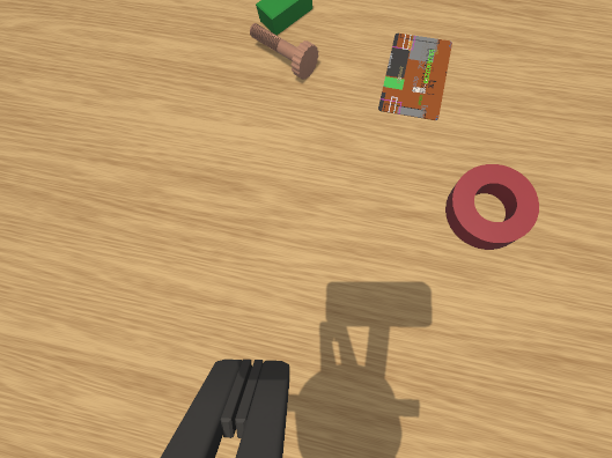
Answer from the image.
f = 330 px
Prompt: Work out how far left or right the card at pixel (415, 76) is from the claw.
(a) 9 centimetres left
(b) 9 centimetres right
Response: b

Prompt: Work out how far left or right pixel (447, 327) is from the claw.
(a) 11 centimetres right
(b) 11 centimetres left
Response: a

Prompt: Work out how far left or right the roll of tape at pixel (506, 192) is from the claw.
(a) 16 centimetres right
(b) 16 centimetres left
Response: a

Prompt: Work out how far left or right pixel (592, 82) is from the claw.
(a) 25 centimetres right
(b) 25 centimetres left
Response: a

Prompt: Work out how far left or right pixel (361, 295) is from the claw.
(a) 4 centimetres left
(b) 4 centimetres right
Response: b

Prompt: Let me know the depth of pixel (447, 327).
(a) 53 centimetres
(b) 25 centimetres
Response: b

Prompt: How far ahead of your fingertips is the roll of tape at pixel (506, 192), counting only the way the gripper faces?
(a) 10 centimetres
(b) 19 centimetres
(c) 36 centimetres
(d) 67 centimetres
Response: b

